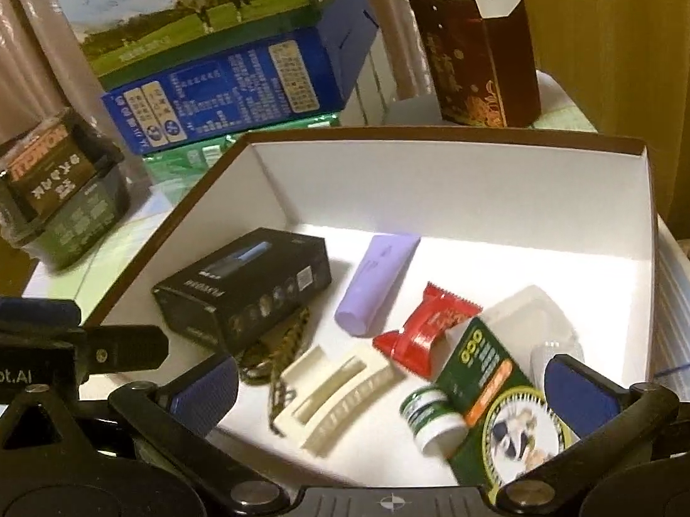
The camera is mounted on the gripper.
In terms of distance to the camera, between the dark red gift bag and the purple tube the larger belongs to the dark red gift bag.
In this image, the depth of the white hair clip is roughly 30 centimeters.
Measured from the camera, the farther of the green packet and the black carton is the black carton.
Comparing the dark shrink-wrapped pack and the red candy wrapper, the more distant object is the dark shrink-wrapped pack.
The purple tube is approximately 3 centimeters in width.
